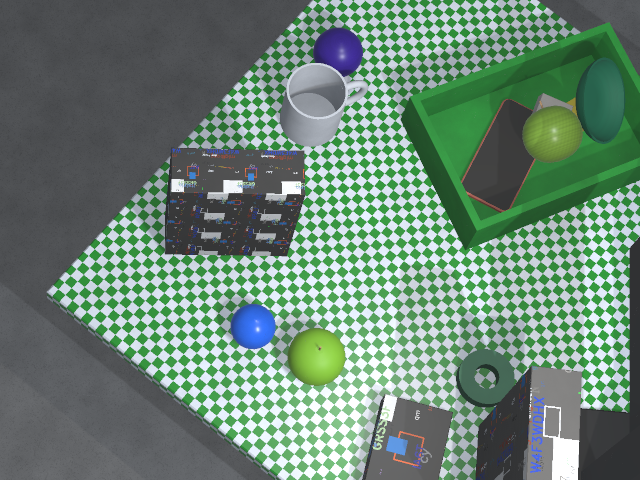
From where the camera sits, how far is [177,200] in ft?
6.485

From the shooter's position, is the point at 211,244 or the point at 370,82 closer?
the point at 211,244

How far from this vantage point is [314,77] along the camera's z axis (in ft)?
7.243

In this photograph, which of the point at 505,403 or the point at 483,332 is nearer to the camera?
the point at 505,403

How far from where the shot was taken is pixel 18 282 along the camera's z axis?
2.799 meters

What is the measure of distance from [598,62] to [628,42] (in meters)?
0.925

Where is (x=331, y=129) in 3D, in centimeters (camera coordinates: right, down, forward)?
(1.5, -14.4, 219.8)

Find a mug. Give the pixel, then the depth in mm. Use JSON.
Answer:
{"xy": [316, 103], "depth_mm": 2249}

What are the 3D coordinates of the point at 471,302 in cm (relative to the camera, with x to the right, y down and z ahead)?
(19.6, 8.1, 218.3)

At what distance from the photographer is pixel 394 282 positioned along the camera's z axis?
2.180 meters

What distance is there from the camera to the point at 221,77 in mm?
2969

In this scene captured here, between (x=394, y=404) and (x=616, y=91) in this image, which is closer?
(x=394, y=404)

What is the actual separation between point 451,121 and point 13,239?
901mm

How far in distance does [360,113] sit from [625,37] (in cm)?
99.8

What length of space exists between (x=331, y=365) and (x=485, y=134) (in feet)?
1.332

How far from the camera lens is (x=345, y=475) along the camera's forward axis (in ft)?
6.846

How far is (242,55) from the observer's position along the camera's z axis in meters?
2.988

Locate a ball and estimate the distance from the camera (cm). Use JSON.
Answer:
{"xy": [253, 326], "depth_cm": 207.9}

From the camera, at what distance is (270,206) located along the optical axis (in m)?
2.003
